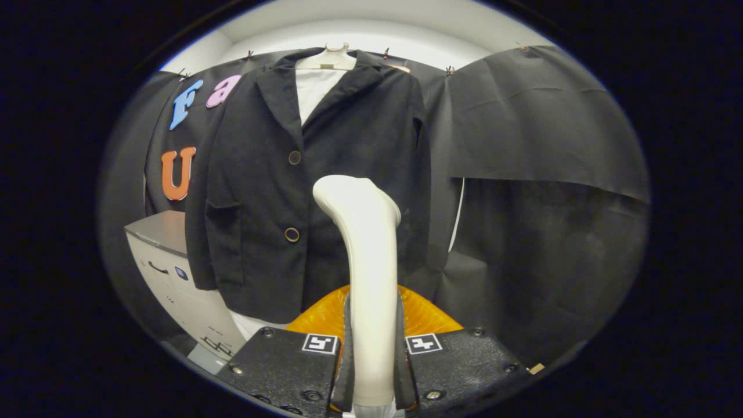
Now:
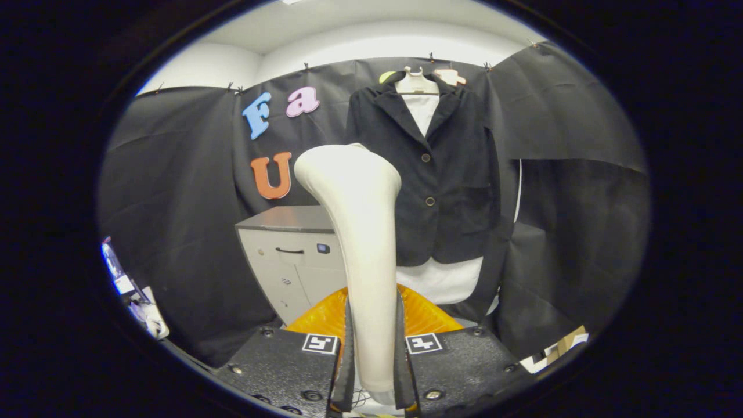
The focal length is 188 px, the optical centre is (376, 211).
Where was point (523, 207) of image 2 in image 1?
[461, 234]
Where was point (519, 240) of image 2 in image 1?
[453, 272]
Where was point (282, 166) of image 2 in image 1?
[185, 163]
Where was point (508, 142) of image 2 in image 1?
[451, 155]
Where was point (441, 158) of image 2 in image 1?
[321, 159]
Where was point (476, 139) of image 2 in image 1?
[393, 132]
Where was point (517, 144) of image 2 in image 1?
[464, 160]
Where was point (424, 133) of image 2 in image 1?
[303, 118]
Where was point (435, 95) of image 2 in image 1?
[347, 70]
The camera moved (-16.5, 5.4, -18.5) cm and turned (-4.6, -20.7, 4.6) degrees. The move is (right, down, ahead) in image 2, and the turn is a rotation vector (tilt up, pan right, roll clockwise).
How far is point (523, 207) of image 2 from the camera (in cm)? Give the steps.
Same point in image 1: (461, 234)
Lens distortion: too large to triangulate
Depth ≈ 80.8 cm
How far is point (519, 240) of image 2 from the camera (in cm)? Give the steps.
Same point in image 1: (453, 272)
Lens distortion: too large to triangulate
Depth ≈ 81.9 cm
